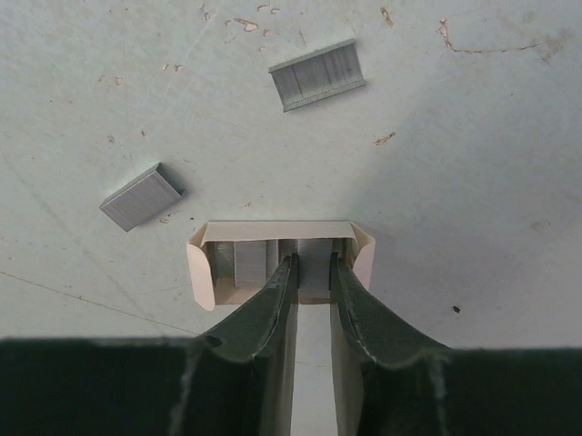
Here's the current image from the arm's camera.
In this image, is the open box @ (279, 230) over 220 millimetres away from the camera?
No.
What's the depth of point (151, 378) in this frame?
33 millimetres.
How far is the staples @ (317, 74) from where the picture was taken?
118 millimetres.
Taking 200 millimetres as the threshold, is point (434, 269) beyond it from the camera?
No.
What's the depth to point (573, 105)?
124 millimetres.
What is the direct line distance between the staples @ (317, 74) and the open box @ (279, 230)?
55 millimetres.
